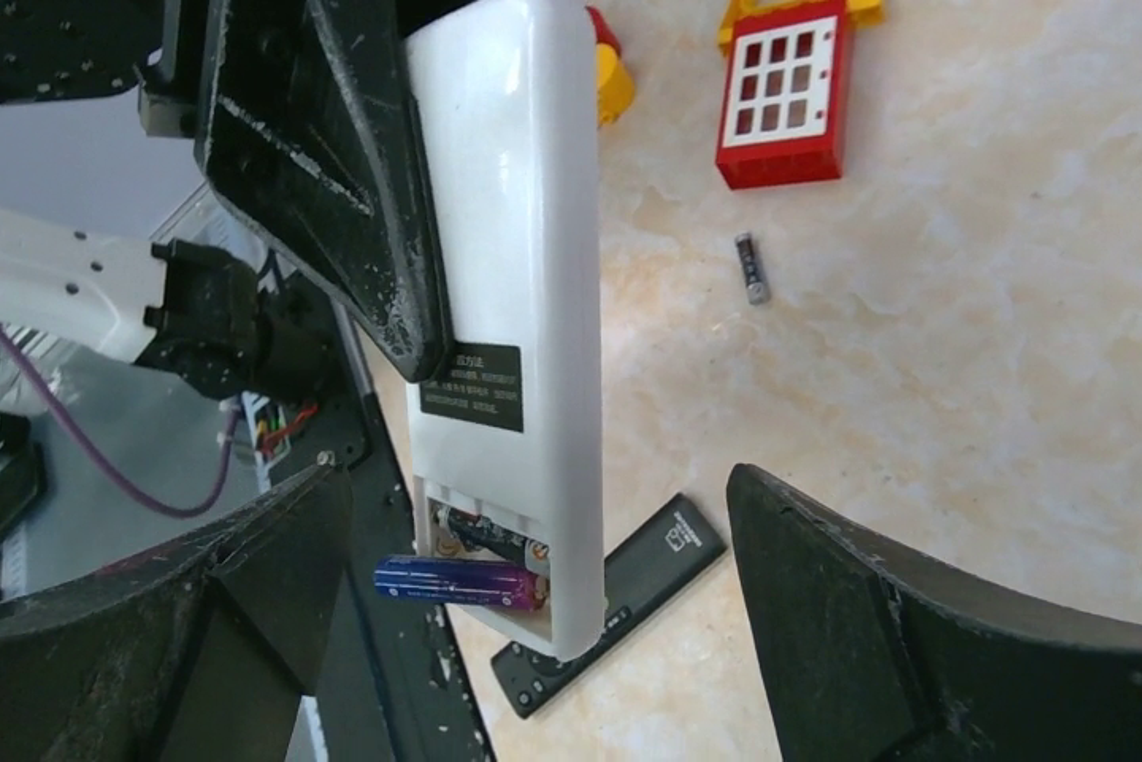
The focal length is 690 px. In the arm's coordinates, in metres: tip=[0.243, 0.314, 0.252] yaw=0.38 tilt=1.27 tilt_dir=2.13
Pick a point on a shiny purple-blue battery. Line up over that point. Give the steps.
Shiny purple-blue battery: pixel (459, 581)
Where the gripper would land: (534, 480)
Gap right in the image ≈ -0.020 m
Gap up in the image ≈ -0.021 m
Image right, in the arm's axes = (cos(yaw), sin(yaw)) = (cos(0.38), sin(0.38)) = (0.929, 0.371)
Image up, in the arm's axes = (-sin(yaw), cos(yaw)) = (-0.371, 0.929)
Move = gap right * image right + gap up * image up = -0.020 * (0.929, 0.371) + (-0.021) * (-0.371, 0.929) = (-0.011, -0.027) m
New position = tip + move = (0.243, 0.314) + (-0.011, -0.027) = (0.232, 0.287) m
Distance to move = sqrt((-0.011)^2 + (-0.027)^2) = 0.029 m
Already lined up (within 0.02 m)? 0.029 >= 0.02, so no
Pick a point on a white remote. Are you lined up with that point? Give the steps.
White remote: pixel (516, 207)
Where the gripper would land: (534, 480)
Gap right in the image ≈ 0.017 m (measured parallel to the ground, though from here the point appears left of the landing spot)
Gap up in the image ≈ 0.040 m
Image right, in the arm's axes = (cos(yaw), sin(yaw)) = (cos(0.38), sin(0.38)) = (0.929, 0.371)
Image up, in the arm's axes = (-sin(yaw), cos(yaw)) = (-0.371, 0.929)
Move = gap right * image right + gap up * image up = 0.017 * (0.929, 0.371) + 0.040 * (-0.371, 0.929) = (0.001, 0.043) m
New position = tip + move = (0.243, 0.314) + (0.001, 0.043) = (0.244, 0.357) m
Distance to move = sqrt(0.001^2 + 0.043^2) = 0.043 m
Lined up (within 0.02 m)? 0.043 >= 0.02, so no
